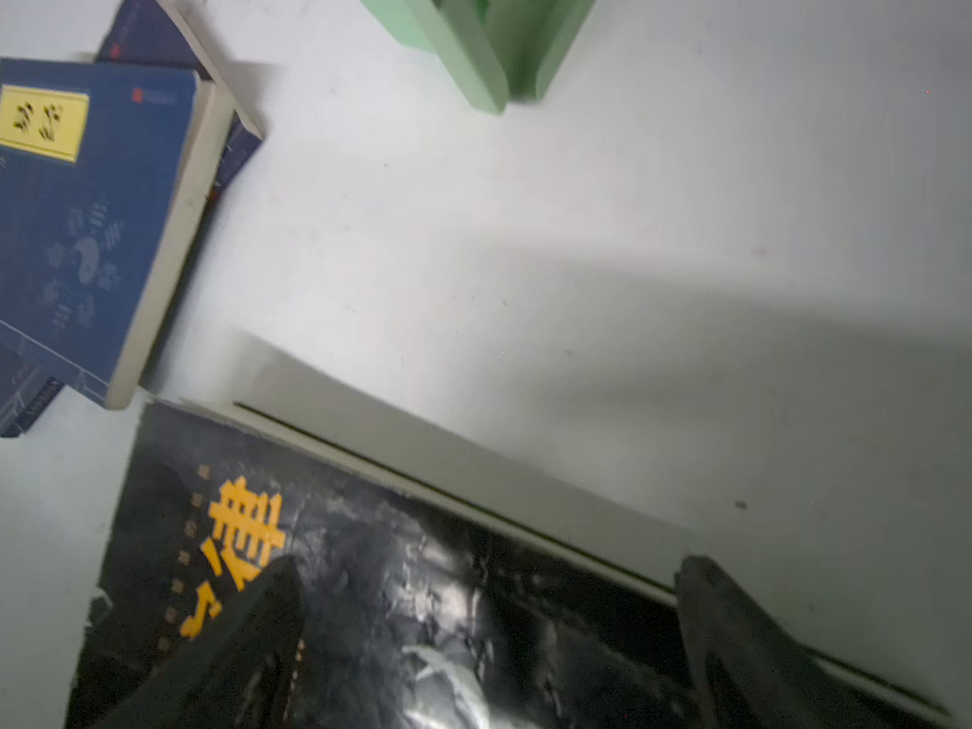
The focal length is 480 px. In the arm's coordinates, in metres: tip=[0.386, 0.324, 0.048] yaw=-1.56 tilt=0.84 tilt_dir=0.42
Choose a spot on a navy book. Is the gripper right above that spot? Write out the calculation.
Navy book: pixel (77, 214)
Spot straight below the gripper: (514, 562)
Gap right in the picture ≈ -0.206 m
Gap up in the picture ≈ 0.122 m
Picture right, in the arm's axes = (cos(yaw), sin(yaw)) = (cos(-1.56), sin(-1.56)) = (0.011, -1.000)
Picture up, in the arm's axes = (-sin(yaw), cos(yaw)) = (1.000, 0.011)
Move = gap right × picture right + gap up × picture up = -0.206 × (0.011, -1.000) + 0.122 × (1.000, 0.011) = (0.120, 0.207) m
New position = tip + move = (0.386, 0.324) + (0.120, 0.207) = (0.506, 0.531) m
Distance to move = √(0.120² + 0.207²) = 0.239 m
Lined up (within 0.02 m)? 0.239 ≥ 0.02, so no
